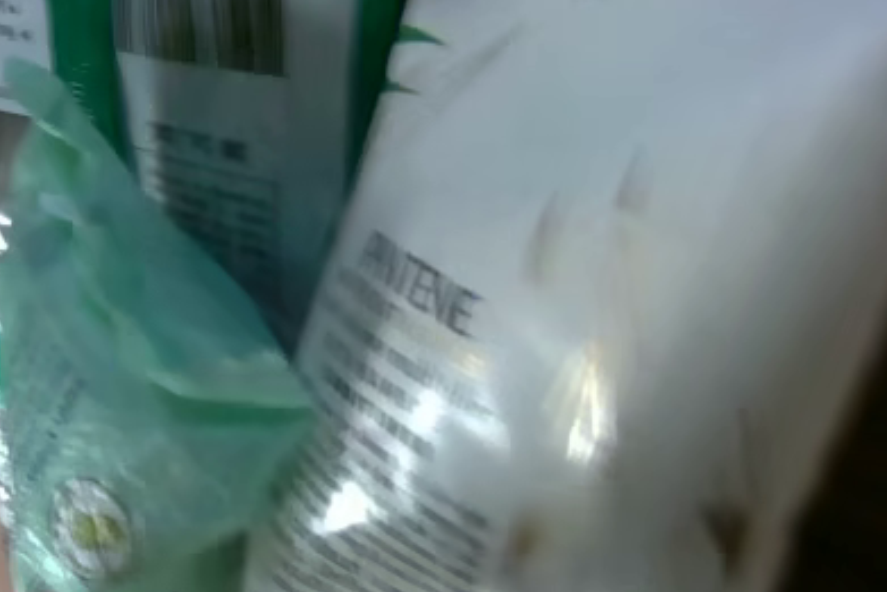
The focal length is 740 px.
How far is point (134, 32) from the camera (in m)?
0.121
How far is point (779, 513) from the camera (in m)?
0.063
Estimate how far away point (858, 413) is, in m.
0.080
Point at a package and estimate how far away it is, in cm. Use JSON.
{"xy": [665, 153], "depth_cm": 5.4}
